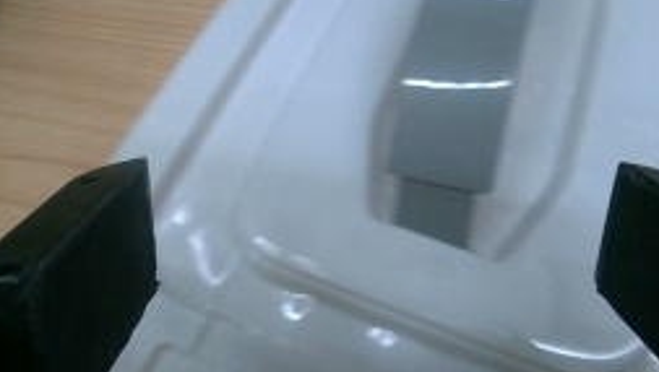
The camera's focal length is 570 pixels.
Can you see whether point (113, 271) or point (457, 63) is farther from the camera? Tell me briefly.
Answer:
My answer is point (457, 63).
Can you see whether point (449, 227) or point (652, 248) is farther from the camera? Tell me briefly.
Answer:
My answer is point (449, 227).
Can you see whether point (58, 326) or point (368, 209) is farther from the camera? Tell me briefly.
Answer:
My answer is point (368, 209).
